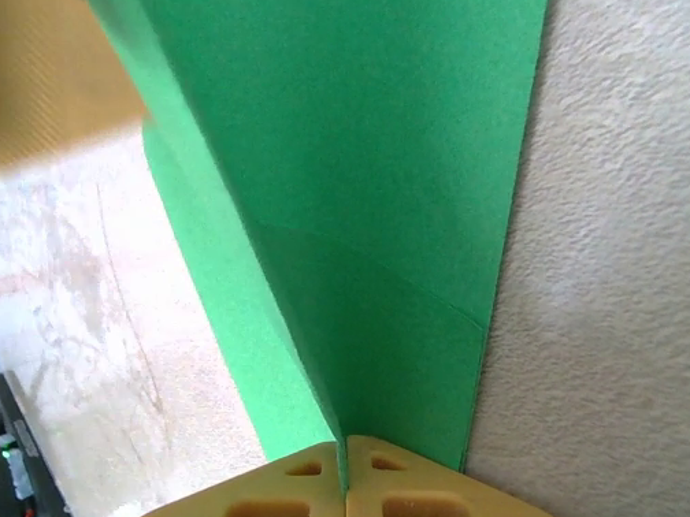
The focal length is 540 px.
The surface at <117, 242> is at a depth of 0.170m.
The surface at <81, 330> is at a depth of 0.226m.
The surface at <37, 308> is at a depth of 0.288m.
The surface at <348, 296> is at a depth of 0.080m.
The surface at <419, 17> is at a depth of 0.063m.
The surface at <577, 346> is at a depth of 0.060m.
